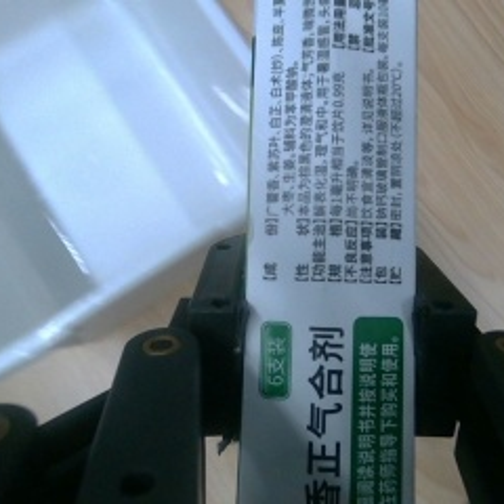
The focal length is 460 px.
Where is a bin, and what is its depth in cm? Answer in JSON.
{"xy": [13, 177], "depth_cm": 31.5}
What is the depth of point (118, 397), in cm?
6.3
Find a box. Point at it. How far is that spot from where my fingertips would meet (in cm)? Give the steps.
Where the fingertips would meet: at (301, 286), depth ≈ 11.2 cm
Box: at (330, 253), depth ≈ 8.1 cm
Forward = object depth − fingertip depth = 8.1 − 11.2 = -3.1 cm
Right of the fingertips ≈ 0.3 cm
Down from the fingertips ≈ -0.8 cm
Total distance = √(forward² + right² + down²) = √((-3.1)² + 0.3² + (-0.8)²) = 3.2 cm
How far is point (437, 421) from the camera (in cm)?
8.2
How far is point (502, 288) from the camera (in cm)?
32.1
